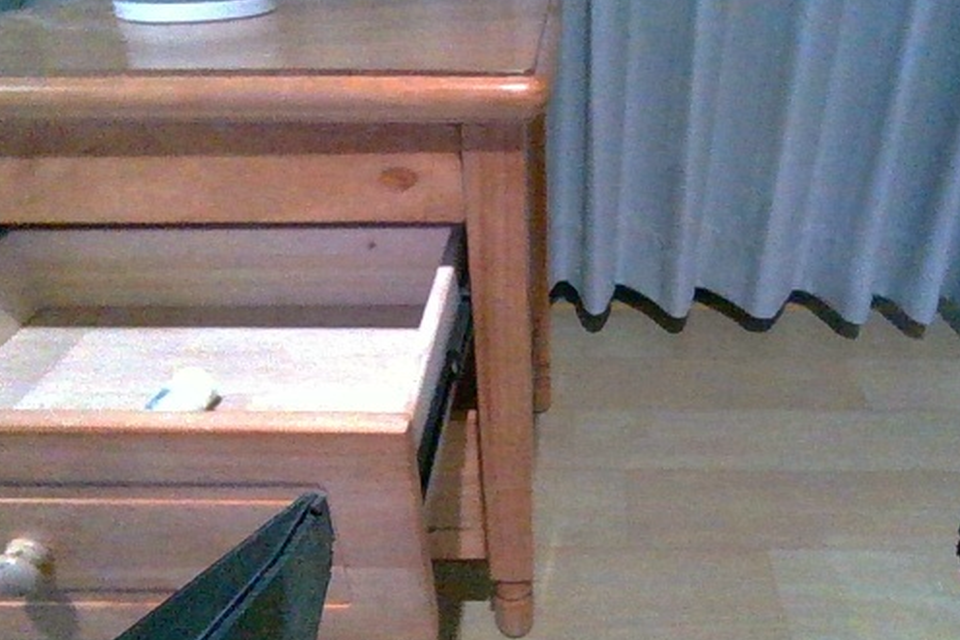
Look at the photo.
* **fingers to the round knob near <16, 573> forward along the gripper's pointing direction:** 16.8 cm
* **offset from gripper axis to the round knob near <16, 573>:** 25.9 cm to the left; 18.6 cm down
